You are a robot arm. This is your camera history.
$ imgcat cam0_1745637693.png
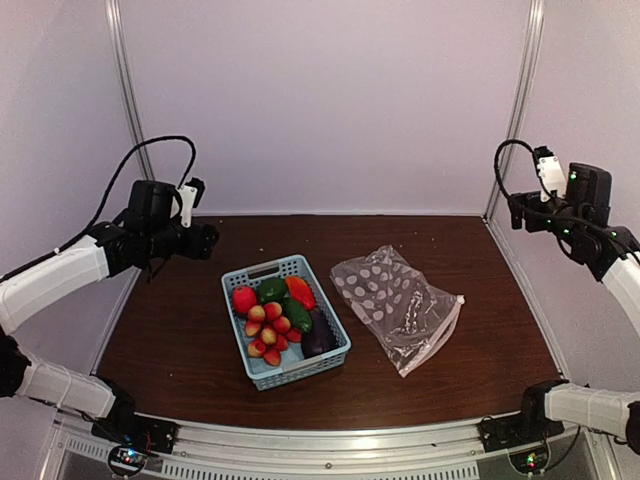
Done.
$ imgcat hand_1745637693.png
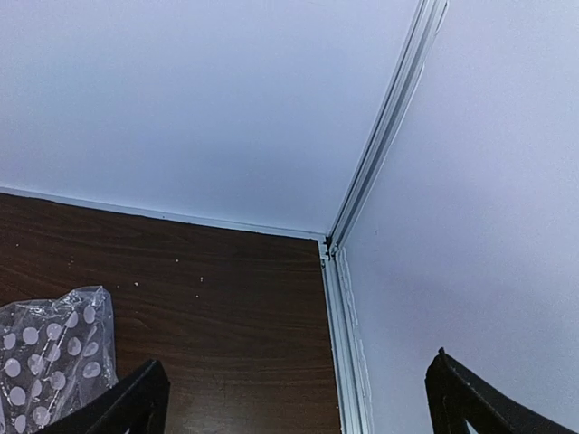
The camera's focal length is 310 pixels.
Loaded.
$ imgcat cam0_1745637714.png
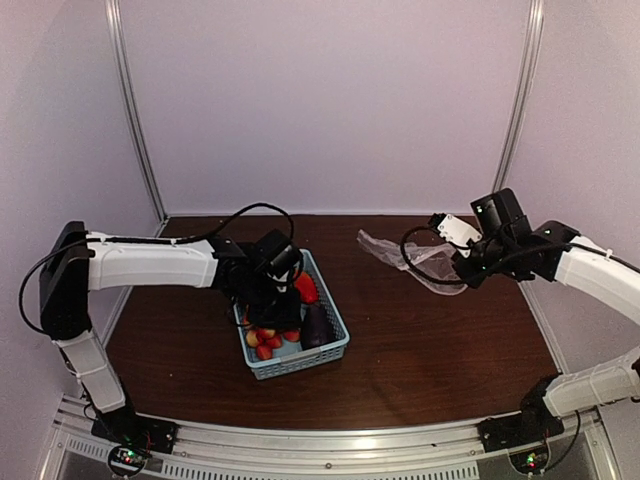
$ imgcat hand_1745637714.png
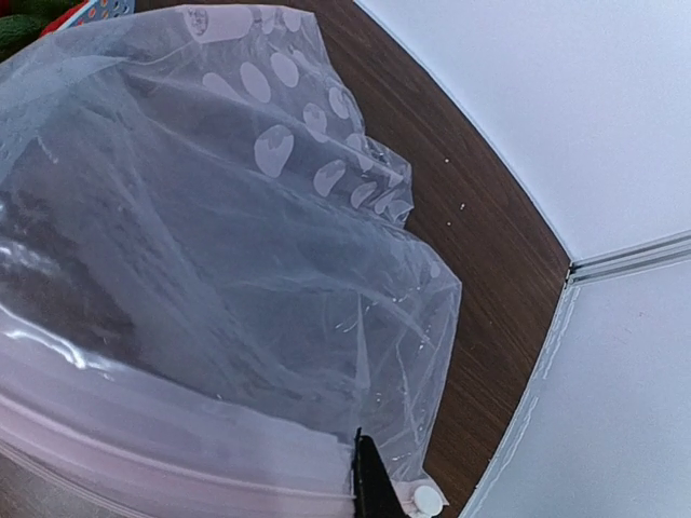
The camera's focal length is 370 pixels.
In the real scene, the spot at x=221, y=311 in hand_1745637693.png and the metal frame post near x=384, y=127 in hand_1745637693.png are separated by 40.7cm, point to point.
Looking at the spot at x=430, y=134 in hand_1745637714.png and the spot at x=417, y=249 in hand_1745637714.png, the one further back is the spot at x=430, y=134 in hand_1745637714.png.
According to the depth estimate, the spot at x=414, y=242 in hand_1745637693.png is 39.5cm from the camera.
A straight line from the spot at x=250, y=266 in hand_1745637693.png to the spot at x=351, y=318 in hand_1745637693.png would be 20.5cm long.
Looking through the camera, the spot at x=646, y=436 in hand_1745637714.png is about 27.4cm away.
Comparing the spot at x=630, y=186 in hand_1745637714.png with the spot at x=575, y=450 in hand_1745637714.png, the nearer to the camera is the spot at x=575, y=450 in hand_1745637714.png.
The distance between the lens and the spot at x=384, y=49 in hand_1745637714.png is 42.5cm.
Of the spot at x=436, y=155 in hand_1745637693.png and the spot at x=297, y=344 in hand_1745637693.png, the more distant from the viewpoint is the spot at x=297, y=344 in hand_1745637693.png.
